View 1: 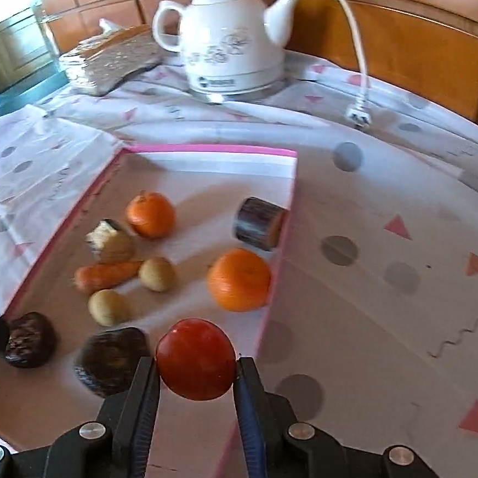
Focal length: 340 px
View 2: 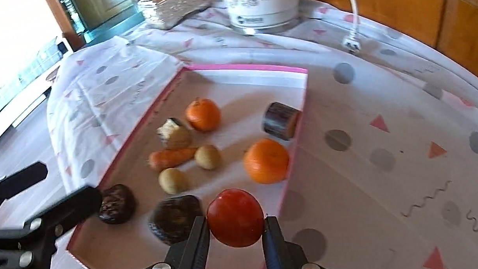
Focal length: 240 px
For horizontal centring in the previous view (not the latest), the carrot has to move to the right.
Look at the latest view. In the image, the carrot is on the left.
